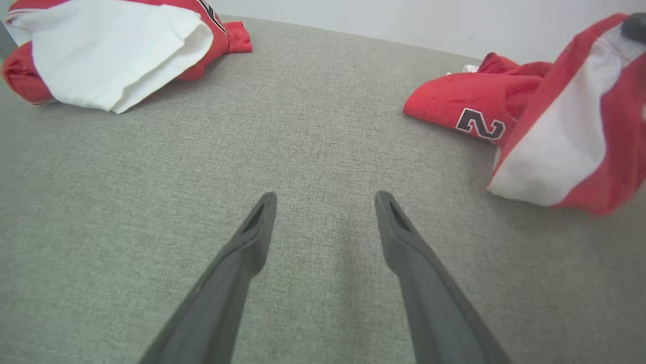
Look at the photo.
> How far into the scene is the spot at pixel [343, 73], counting from the camera? In cm, please. Number only.
26.1
> I'd like the distance from the camera to the spot at pixel [161, 100]. In cm, please. Number only.
20.2
> What's the camera's distance to the garment seen at [555, 126]? In cm, please. Number only.
13.4
> Which object, the spot at pixel [226, 153] or the spot at pixel [565, 29], has more distance to the camera?
spot at pixel [565, 29]
> Is the spot at pixel [532, 330] farther from the camera than the spot at pixel [457, 86], or is it the other way around?
spot at pixel [457, 86]
> I'd like to know the distance between the garment seen at [555, 126] and the spot at pixel [161, 100]. In cm, please. Number only.
28.3
> What is the depth value of the spot at pixel [462, 104]? In cm, please. Number only.
19.1
> Calculate the distance from the spot at pixel [343, 73] to the spot at pixel [532, 330]. In cm, please. Number only.
26.4
